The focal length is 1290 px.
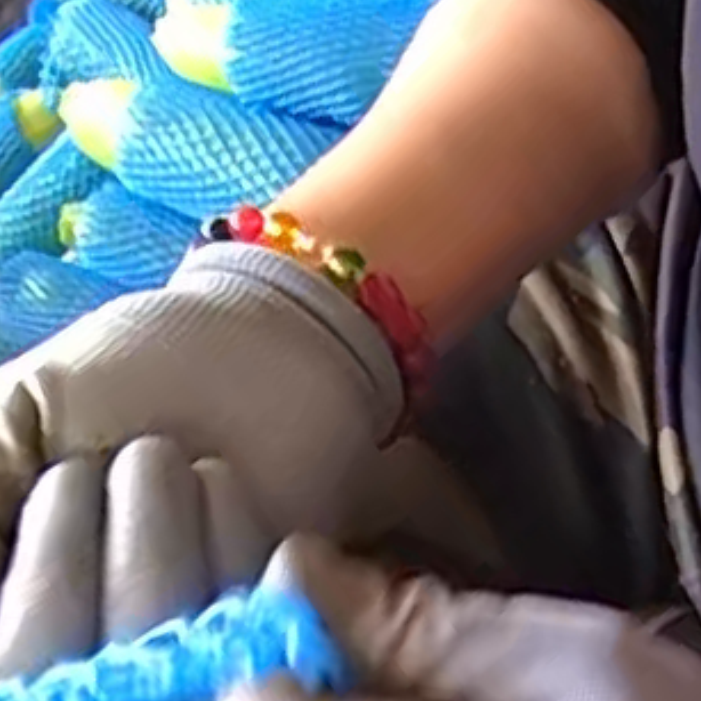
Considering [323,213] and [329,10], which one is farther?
[329,10]

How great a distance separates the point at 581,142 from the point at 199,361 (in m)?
0.151

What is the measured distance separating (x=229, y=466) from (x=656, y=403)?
219 millimetres

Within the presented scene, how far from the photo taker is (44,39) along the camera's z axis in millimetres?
987

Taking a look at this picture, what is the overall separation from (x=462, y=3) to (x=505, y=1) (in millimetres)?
16

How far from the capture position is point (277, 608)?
23.0 centimetres

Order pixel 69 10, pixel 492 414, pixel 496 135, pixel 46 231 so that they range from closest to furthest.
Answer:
pixel 496 135 < pixel 492 414 < pixel 46 231 < pixel 69 10

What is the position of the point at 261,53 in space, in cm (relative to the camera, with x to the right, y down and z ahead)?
(-5.0, -16.7, 75.3)

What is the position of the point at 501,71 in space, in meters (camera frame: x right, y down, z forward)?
(0.044, -0.079, 0.379)

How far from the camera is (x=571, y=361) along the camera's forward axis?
0.466 meters

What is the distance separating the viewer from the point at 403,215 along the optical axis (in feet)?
1.135

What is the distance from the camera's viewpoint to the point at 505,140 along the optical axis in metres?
0.369

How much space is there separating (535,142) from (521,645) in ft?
0.596

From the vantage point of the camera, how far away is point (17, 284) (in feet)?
2.690

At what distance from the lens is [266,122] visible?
75.2cm

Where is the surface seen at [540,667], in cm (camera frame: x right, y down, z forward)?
(3.5, 5.8, 23.0)

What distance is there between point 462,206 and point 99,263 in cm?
47.7

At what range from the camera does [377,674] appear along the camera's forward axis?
9.02 inches

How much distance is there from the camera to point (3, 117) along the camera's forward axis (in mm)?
983

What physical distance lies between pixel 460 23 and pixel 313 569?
0.219 m

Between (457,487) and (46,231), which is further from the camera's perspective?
(46,231)

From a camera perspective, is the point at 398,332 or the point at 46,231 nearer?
the point at 398,332

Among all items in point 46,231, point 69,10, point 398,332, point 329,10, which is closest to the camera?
point 398,332
